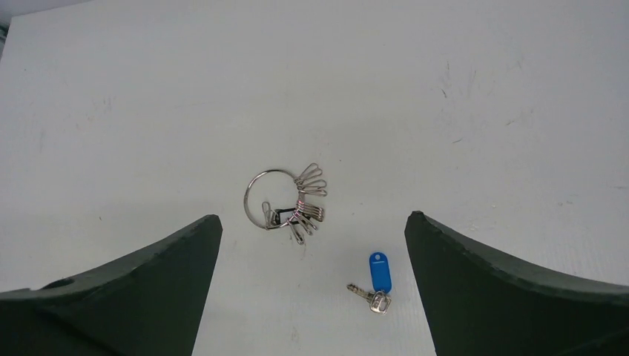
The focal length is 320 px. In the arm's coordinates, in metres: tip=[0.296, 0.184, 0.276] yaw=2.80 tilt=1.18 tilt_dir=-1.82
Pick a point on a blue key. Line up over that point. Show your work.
Blue key: pixel (378, 262)
Spot straight below the gripper: (361, 253)
Gap right in the picture ≈ 0.020 m
Gap up in the picture ≈ -0.011 m
Picture right, in the arm's axes = (cos(yaw), sin(yaw)) = (cos(2.80), sin(2.80)) = (-0.942, 0.335)
Picture up, in the arm's axes = (-sin(yaw), cos(yaw)) = (-0.335, -0.942)
Move = gap right × picture right + gap up × picture up = 0.020 × (-0.942, 0.335) + (-0.011) × (-0.335, -0.942) = (-0.015, 0.017) m
New position = tip + move = (0.296, 0.184) + (-0.015, 0.017) = (0.281, 0.201) m
Length of the move = √((-0.015)² + 0.017²) = 0.023 m
Lined up before moving (within 0.02 m)? 0.023 ≥ 0.02, so no
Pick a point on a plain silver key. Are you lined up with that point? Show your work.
Plain silver key: pixel (378, 300)
Spot straight below the gripper: (361, 253)
Gap right in the picture ≈ 0.018 m
Gap up in the picture ≈ -0.053 m
Picture right, in the arm's axes = (cos(yaw), sin(yaw)) = (cos(2.80), sin(2.80)) = (-0.942, 0.335)
Picture up, in the arm's axes = (-sin(yaw), cos(yaw)) = (-0.335, -0.942)
Move = gap right × picture right + gap up × picture up = 0.018 × (-0.942, 0.335) + (-0.053) × (-0.335, -0.942) = (0.001, 0.056) m
New position = tip + move = (0.296, 0.184) + (0.001, 0.056) = (0.297, 0.240) m
Length of the move = √(0.001² + 0.056²) = 0.056 m
Lined up (within 0.02 m)? 0.056 ≥ 0.02, so no
